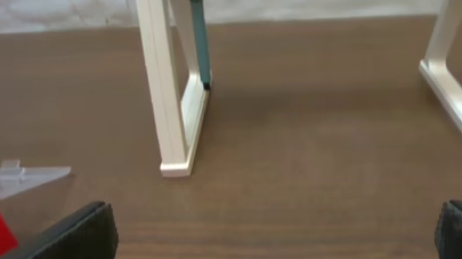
<question>Is the gripper more to the left than the white leg at (177, 134) is?</question>
<answer>no</answer>
<question>How much more forward travel do the fingers need to be level with the white leg at (177, 134)?</question>
<answer>Roughly 19.5 cm.</answer>
